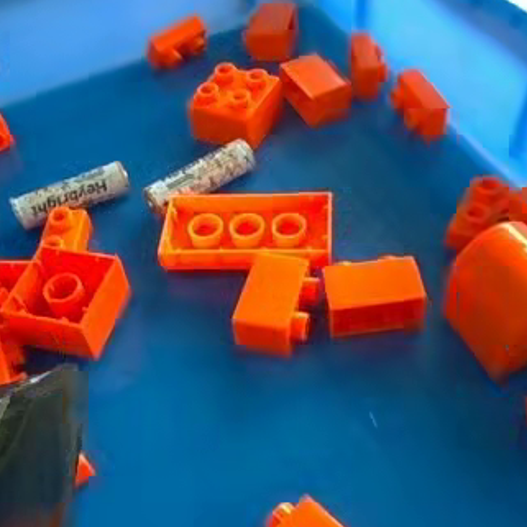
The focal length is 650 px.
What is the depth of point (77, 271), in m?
0.220
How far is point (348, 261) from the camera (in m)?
0.231
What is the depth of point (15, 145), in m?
0.295
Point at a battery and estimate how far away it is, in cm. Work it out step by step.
Pixel: (105, 183)
Opposite edges: (16, 216), (127, 174)
Apparent size = √((127 − 16)² + (216 − 174)²) = 119 px
Actual size ≈ 4.6 cm
Depth = focal length × actual size / apparent size = 650 × 4.6 / 119 = 25.1 cm
